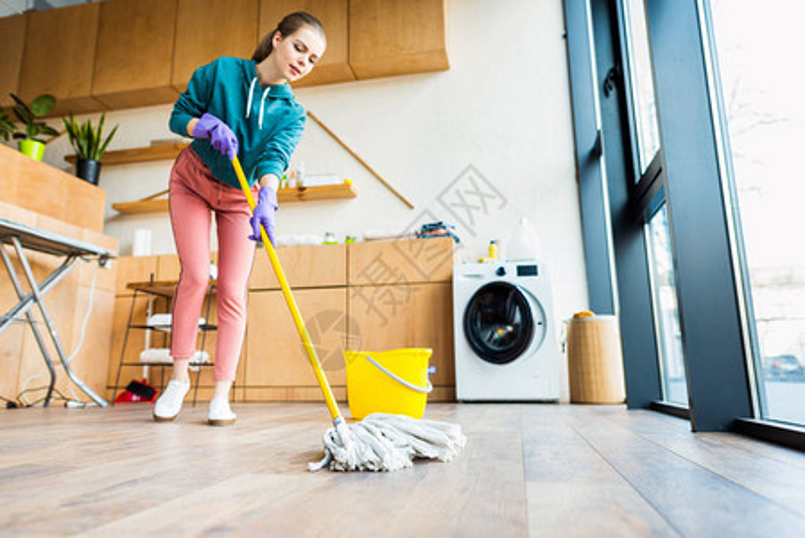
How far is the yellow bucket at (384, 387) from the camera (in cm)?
146.9
